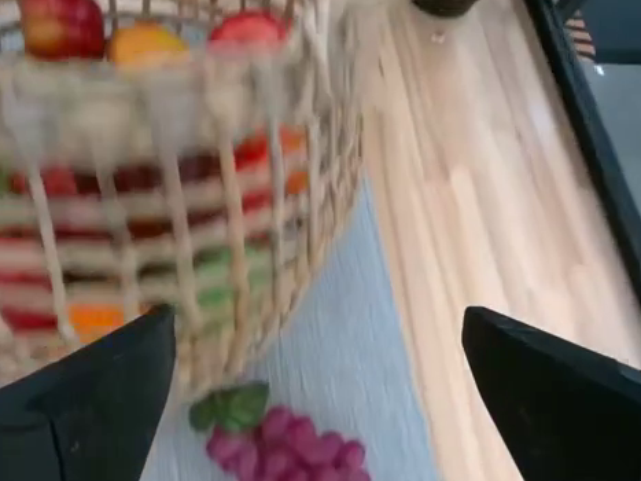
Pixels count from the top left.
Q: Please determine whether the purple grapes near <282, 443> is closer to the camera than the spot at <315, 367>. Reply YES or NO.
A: YES
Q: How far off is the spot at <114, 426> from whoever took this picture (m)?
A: about 0.071 meters
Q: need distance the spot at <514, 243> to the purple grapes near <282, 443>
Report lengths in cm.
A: about 28.4 centimeters
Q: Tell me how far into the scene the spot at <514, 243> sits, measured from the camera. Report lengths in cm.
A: about 42.9 centimeters
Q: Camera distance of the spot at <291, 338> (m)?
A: about 0.347 meters
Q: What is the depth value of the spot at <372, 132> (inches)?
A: about 17.2 inches
